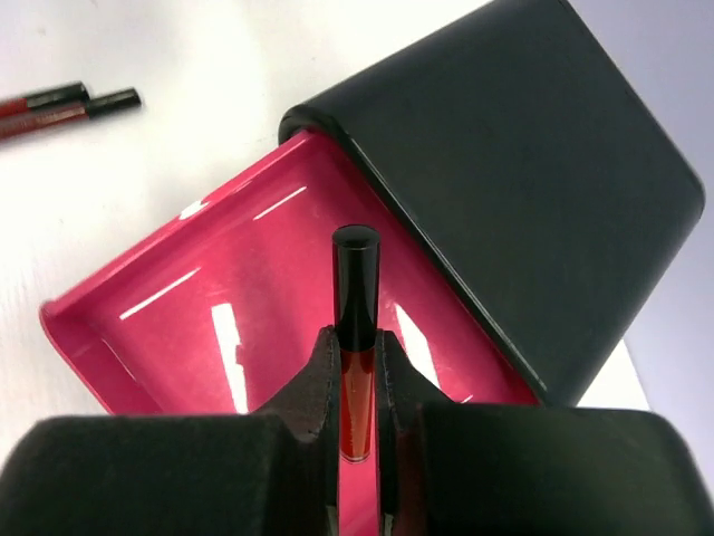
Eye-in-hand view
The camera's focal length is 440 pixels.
Now find how far the black chest seen at (x=524, y=168) is from the thin red stick seen at (x=356, y=290).
~13.1 cm

Has the black chest seen at (x=524, y=168) got more than 9 cm of space between it and the camera?
Yes

What's the distance between the point at (x=176, y=402) and the point at (x=279, y=313)?
~5.9 cm

camera distance: the point at (x=241, y=152) less than the thin red stick seen at (x=356, y=290)?
No

depth check: the point at (x=279, y=313) vs the point at (x=50, y=314), which is farther
The point at (x=279, y=313)

